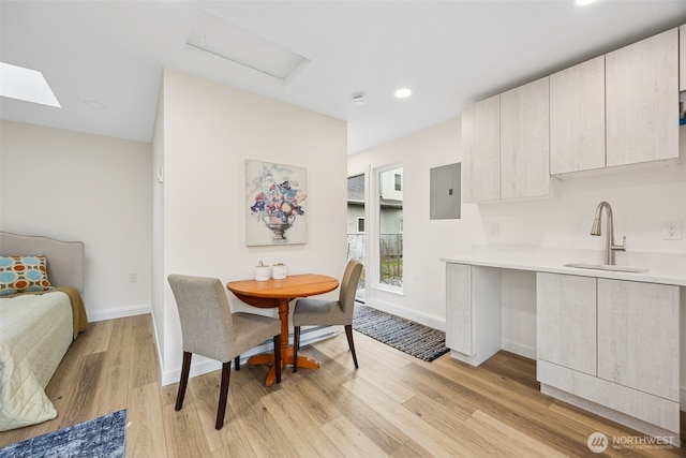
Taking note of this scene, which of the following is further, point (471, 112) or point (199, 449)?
point (471, 112)

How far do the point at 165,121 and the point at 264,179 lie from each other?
2.80ft

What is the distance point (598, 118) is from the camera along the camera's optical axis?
1937 mm

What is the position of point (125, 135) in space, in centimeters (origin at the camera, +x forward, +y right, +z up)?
(371, -286, 123)

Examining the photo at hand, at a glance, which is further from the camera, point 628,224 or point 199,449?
point 628,224

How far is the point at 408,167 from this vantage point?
3.73m

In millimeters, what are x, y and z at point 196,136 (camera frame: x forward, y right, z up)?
(2287, -1187, 748)

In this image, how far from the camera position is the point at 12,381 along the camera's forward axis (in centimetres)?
168

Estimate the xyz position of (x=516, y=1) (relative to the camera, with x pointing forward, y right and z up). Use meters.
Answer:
(1.55, 0.95, 1.25)

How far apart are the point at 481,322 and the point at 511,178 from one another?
1.29m

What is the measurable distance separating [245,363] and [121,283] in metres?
2.57

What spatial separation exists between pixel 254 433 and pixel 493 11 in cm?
280

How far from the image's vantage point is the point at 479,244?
116 inches

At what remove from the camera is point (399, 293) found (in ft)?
12.9

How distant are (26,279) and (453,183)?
467 cm

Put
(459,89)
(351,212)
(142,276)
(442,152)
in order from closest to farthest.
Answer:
(459,89) < (442,152) < (142,276) < (351,212)

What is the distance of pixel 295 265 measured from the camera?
9.27 feet

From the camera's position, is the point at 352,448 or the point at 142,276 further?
the point at 142,276

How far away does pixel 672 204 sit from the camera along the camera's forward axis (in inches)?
74.9

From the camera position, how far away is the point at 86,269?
11.8 ft

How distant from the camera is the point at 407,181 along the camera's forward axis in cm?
374

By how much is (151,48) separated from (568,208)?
3405 mm

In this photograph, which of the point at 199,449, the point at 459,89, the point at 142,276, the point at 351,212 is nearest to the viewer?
the point at 199,449
